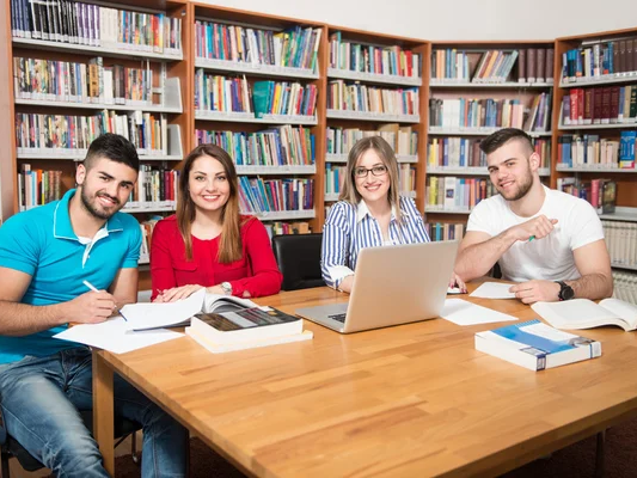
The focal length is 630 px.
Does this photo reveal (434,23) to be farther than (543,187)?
Yes

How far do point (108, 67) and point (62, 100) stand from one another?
0.39 meters

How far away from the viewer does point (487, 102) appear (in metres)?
5.01

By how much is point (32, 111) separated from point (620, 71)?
152 inches

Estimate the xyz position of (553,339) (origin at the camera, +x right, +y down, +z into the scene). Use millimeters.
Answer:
(567, 243, 1534)

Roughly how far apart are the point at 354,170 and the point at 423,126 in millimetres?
2644

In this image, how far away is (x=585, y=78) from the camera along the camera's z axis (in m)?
4.58

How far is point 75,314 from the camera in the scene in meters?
1.67

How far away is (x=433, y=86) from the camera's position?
16.9 feet

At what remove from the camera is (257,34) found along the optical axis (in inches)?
165

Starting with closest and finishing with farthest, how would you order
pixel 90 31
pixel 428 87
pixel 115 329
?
pixel 115 329 → pixel 90 31 → pixel 428 87

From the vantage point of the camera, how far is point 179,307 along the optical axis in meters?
1.75

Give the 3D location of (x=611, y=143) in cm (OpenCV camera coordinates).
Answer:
(208, -68, 454)

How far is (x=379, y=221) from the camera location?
8.40 feet

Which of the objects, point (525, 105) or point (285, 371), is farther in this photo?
point (525, 105)

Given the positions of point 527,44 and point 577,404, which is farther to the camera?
point 527,44

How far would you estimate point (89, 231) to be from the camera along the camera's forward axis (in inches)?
76.7

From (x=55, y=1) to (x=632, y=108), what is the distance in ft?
12.3

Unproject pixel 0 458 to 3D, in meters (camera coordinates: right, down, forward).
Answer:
(-0.81, 0.56, 1.60)

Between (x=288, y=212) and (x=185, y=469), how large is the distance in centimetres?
282

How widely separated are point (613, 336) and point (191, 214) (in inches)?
57.6

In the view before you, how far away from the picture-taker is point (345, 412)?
1125mm

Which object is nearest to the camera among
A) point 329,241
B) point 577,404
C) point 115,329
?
point 577,404
